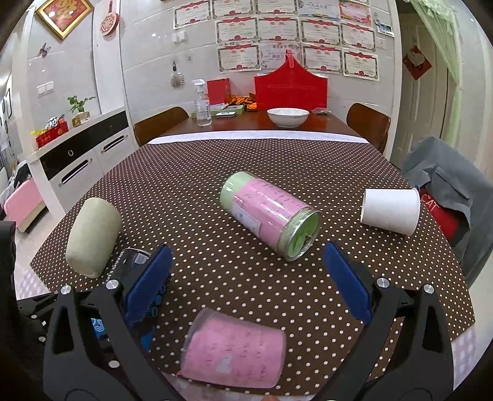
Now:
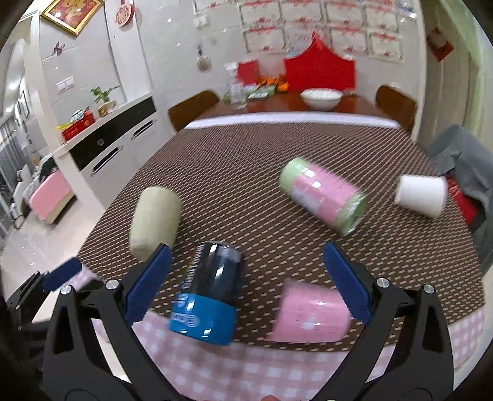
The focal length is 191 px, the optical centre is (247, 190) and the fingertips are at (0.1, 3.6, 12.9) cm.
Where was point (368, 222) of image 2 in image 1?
[325, 242]
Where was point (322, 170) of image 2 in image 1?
[268, 184]
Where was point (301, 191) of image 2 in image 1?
[241, 208]
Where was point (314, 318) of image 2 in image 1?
[232, 360]
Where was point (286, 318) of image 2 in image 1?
[194, 357]
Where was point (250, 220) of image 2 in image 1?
[187, 239]
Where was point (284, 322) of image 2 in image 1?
[193, 362]
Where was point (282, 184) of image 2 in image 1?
[222, 201]
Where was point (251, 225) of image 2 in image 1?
[187, 245]
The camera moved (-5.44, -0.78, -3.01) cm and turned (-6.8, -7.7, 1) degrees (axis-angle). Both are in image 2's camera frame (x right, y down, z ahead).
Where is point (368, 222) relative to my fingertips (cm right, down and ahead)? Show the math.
Match in image 1: (325, 242)
Lens distortion: too large to triangulate
Estimated depth ≈ 25.8 cm
Right of the camera ≈ 19.3 cm
Down from the camera ≈ 5.1 cm
From the fingertips = (right, down, depth) - fingertips = (19.3, 5.1, 25.8) - (0.1, 3.6, 12.9) = (19.2, 1.5, 12.9) cm
Would the fingertips close on that exact spot? no
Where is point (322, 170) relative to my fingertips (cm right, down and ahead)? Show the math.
Match in image 1: (268, 184)
Lens distortion: too large to triangulate
Estimated depth ≈ 27.1 cm
Right of the camera ≈ 11.3 cm
Down from the camera ≈ -3.1 cm
From the fingertips = (right, down, depth) - fingertips = (11.3, -3.1, 27.1) - (0.1, 3.6, 12.9) = (11.2, -6.7, 14.2) cm
Would the fingertips close on that exact spot? no
